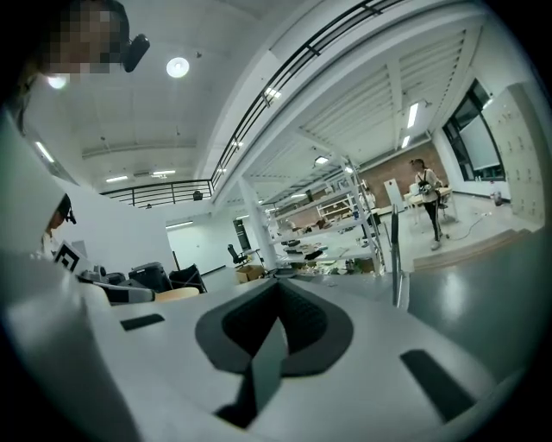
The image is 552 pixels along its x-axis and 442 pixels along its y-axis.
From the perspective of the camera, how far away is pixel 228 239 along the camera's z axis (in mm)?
6147

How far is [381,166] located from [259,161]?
5350mm

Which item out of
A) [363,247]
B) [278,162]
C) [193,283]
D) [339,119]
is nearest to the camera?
[363,247]

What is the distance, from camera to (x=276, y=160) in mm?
3222

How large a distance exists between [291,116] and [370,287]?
2.279 m

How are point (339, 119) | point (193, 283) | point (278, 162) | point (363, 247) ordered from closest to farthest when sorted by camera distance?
point (363, 247) < point (193, 283) < point (339, 119) < point (278, 162)

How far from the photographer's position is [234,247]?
6192 mm

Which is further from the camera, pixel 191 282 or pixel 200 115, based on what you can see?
pixel 200 115

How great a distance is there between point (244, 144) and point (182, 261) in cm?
514.3

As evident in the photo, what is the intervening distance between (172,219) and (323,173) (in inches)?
219.15

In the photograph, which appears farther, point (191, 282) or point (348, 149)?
point (348, 149)

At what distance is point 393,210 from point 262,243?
8.005 feet

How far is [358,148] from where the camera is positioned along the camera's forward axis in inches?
139.86

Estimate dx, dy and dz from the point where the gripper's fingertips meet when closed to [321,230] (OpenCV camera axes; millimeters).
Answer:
(647, 135, 1742)

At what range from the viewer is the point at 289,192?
2731 millimetres

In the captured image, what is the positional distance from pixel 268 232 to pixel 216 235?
404.3 cm

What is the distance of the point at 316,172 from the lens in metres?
1.901

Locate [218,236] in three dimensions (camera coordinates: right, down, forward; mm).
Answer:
(-2822, 904, 5885)

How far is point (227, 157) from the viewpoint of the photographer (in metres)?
3.800

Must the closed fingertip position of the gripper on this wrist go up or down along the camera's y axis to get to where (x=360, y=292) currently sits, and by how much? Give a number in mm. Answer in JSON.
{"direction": "down", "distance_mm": 624}

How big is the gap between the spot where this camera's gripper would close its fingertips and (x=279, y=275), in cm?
243.1

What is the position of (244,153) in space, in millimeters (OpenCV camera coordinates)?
(-690, -1334, 2512)

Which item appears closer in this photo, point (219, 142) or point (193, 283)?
point (193, 283)

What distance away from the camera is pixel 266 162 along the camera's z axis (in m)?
3.213

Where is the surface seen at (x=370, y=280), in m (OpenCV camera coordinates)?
(0.918, 0.623, 1.055)

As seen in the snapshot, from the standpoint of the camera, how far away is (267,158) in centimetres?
304.2

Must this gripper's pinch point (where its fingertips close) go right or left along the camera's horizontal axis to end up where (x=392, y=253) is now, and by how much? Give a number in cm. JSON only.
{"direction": "right", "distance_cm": 61.7}
